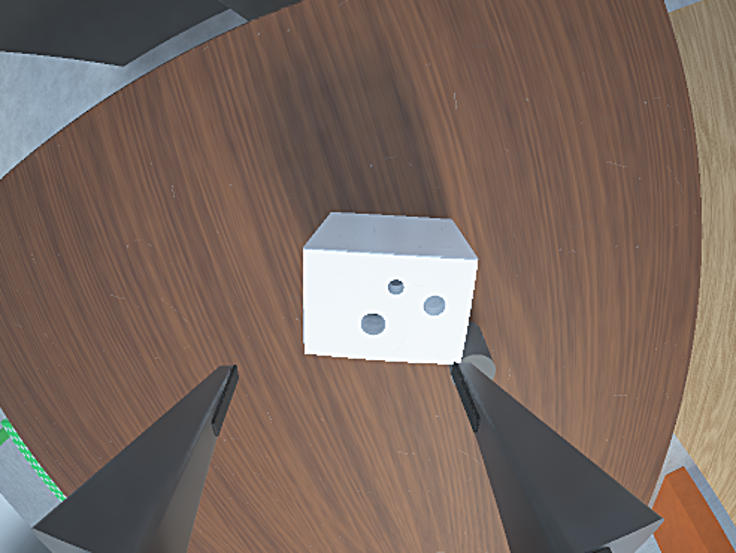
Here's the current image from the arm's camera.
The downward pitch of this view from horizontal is 69 degrees.
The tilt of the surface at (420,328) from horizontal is 0 degrees.
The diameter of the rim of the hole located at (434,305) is 0.9 cm.
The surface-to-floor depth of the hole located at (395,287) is 1.0 cm.
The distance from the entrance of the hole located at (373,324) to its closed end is 1.9 cm.
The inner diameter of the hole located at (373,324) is 1.1 cm.
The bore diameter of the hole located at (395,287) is 0.7 cm.
